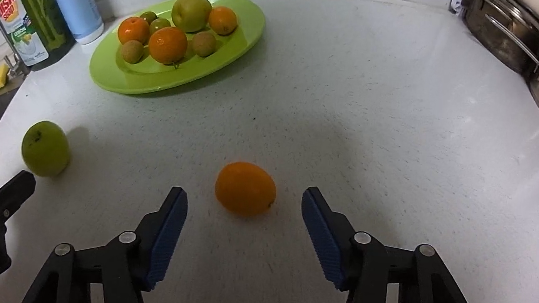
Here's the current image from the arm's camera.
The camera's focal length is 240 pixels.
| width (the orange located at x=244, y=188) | 3.5cm |
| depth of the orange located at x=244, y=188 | 12.7cm |
